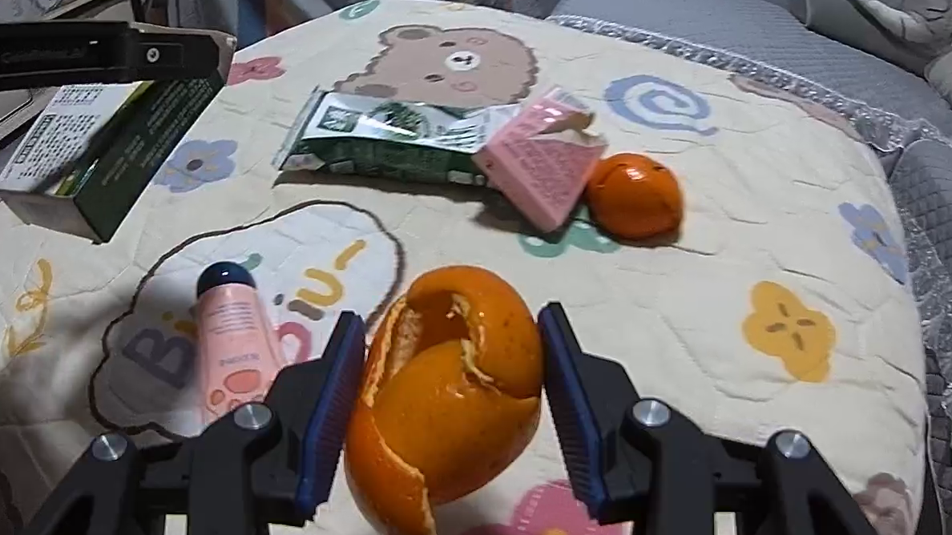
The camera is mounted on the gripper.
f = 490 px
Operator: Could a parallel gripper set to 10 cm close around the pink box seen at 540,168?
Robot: Yes.
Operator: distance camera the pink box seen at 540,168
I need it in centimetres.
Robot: That's 29.1 cm.
